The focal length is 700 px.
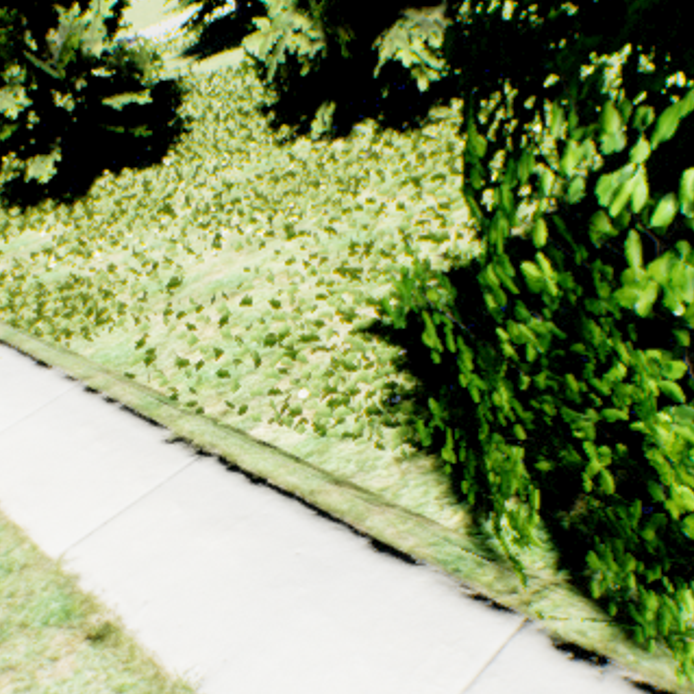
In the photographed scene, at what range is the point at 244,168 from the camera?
10.5 m

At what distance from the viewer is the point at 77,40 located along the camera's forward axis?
950 centimetres

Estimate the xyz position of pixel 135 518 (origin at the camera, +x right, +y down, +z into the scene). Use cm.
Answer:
(-124, 101, 385)

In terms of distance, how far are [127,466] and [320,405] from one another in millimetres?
1341

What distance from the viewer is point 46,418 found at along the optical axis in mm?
5084

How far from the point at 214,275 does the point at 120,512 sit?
12.0ft

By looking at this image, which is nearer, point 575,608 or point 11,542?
point 575,608

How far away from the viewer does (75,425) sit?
16.1ft

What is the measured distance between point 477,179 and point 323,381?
2.92 metres

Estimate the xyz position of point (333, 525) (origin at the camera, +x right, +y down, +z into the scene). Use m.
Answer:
(-0.07, 0.93, 3.56)

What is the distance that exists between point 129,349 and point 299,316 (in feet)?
5.14

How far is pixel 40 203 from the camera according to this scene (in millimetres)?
11515

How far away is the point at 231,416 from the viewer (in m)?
4.82

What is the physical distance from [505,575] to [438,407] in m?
0.81

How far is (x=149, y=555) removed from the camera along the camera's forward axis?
3557 millimetres

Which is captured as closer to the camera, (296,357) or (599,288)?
(599,288)

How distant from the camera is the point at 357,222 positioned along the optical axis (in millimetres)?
7564

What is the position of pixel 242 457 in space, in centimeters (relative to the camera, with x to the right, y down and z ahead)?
(-65, 69, 419)

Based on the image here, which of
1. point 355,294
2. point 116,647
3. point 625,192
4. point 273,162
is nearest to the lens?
point 625,192

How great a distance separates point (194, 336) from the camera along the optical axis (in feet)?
19.4

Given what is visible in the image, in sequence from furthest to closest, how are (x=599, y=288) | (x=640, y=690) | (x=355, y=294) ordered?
(x=355, y=294) > (x=640, y=690) > (x=599, y=288)

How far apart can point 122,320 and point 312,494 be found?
3572mm

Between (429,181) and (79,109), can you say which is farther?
(79,109)
